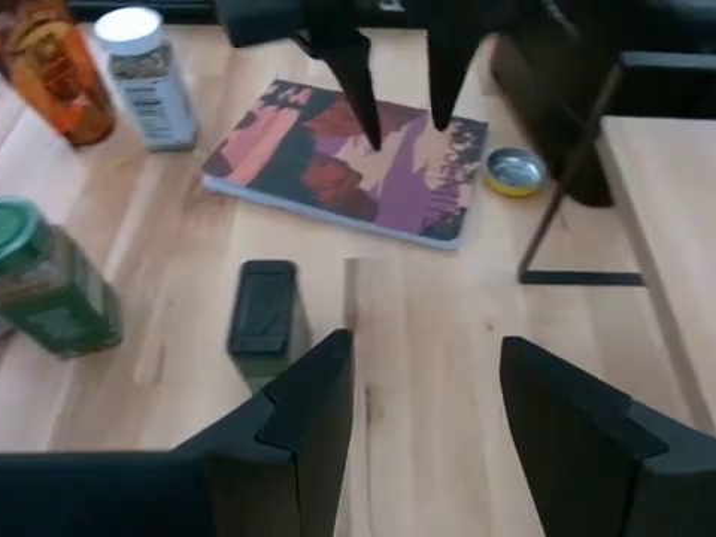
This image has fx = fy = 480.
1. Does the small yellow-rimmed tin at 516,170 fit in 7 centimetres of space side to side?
Yes.
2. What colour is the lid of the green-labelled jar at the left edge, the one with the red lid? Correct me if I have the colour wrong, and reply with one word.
Green
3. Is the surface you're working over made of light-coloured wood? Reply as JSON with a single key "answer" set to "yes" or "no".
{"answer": "yes"}
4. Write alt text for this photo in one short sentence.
Dark gripper fingers above a light wooden table with spice containers, a patterned notebook and an orange bottle.
